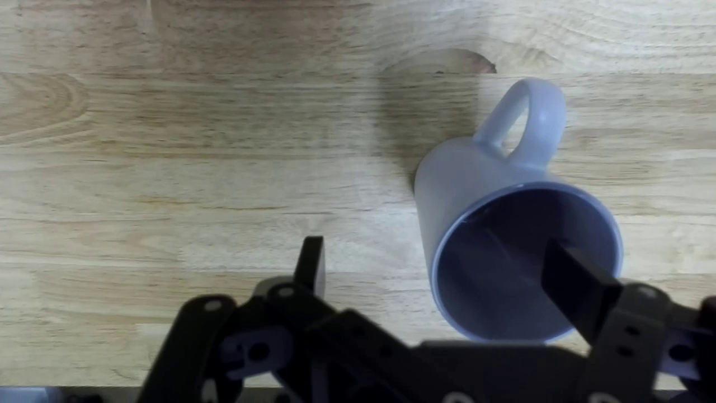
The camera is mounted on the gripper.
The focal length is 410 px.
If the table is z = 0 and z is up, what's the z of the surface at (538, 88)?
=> 9.3 centimetres
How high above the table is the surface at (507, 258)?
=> 6.0 centimetres
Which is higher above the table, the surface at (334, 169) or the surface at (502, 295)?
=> the surface at (502, 295)
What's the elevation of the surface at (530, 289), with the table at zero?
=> 9.4 centimetres
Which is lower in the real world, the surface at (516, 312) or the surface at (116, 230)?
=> the surface at (116, 230)
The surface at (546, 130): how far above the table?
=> 10.7 centimetres
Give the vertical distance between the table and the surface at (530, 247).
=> 6.5 centimetres
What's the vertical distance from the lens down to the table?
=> 28.7 centimetres
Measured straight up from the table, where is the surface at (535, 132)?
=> 10.6 centimetres
